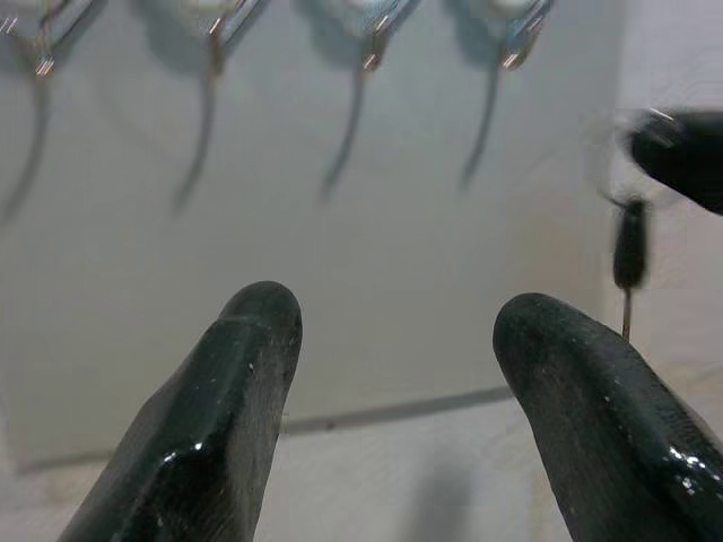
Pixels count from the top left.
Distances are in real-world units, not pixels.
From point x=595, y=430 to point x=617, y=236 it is 8 in.
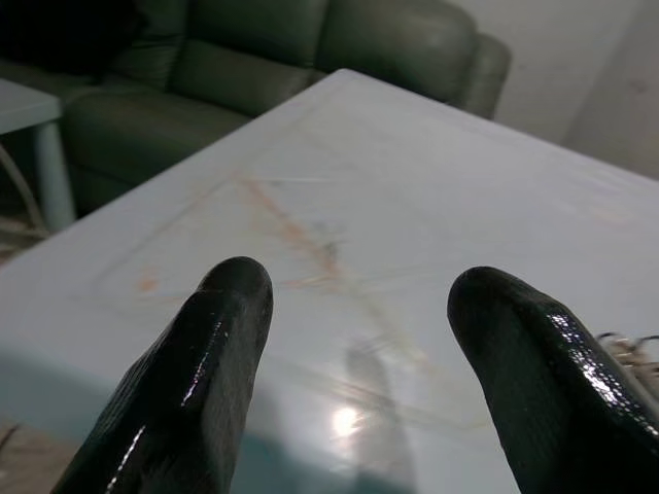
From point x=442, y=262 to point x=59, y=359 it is 8 in.
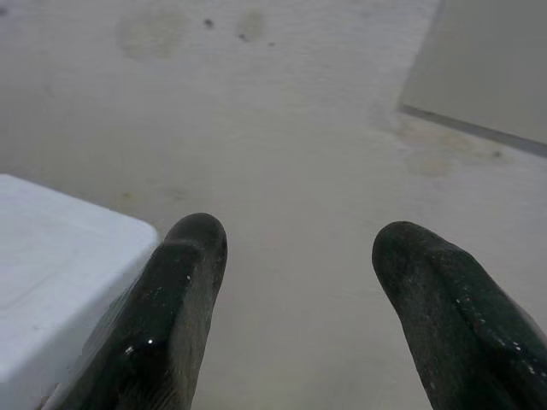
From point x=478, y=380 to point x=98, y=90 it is 17 in.
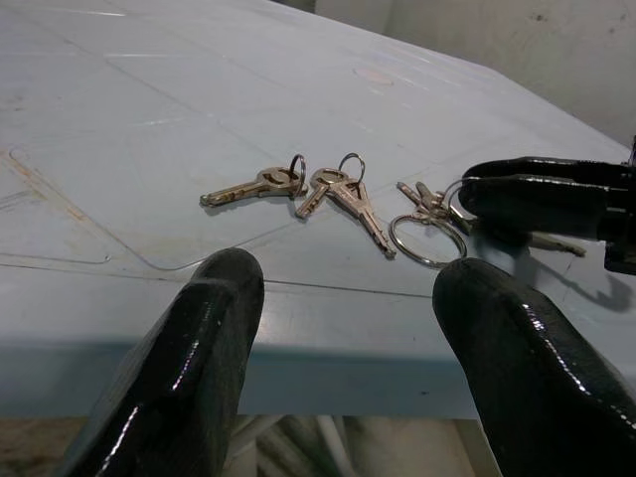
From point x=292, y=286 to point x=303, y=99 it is 9 in.
